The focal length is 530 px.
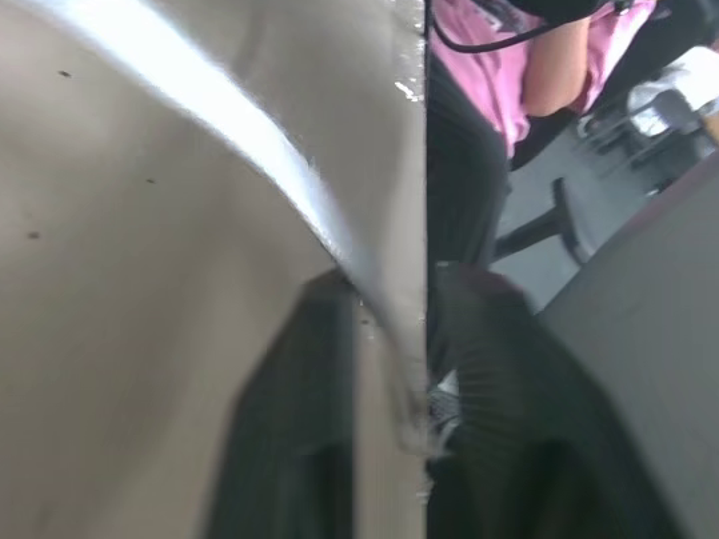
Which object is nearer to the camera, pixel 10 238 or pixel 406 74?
pixel 10 238

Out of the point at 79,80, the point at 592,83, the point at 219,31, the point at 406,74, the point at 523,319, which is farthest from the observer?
the point at 592,83

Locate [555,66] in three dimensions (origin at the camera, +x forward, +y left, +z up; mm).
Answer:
(999, -372, 387)

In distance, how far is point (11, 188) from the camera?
0.116 m

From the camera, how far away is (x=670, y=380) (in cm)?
16.7

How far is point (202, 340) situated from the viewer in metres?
0.130

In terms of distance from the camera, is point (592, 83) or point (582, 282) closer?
point (582, 282)

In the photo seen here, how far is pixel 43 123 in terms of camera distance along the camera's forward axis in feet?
0.422

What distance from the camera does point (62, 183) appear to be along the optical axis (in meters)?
0.125

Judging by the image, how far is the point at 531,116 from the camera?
3.592ft

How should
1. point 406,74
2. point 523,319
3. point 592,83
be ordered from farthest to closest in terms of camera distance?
point 592,83
point 406,74
point 523,319

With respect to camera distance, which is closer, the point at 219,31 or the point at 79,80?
the point at 79,80

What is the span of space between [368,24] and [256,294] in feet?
0.690

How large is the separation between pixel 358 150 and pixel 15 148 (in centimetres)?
13.3

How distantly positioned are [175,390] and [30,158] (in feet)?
0.211

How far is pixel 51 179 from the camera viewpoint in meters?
0.123

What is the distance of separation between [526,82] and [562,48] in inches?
3.35

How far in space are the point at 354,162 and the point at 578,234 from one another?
0.872 metres

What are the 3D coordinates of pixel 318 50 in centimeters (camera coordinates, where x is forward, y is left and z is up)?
(24.1, 1.9, 10.1)

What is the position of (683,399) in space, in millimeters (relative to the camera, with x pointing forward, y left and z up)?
(160, -98, -39)

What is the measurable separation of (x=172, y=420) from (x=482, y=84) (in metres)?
0.970

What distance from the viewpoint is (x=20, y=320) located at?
10.5 centimetres

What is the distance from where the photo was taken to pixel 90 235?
0.124 m
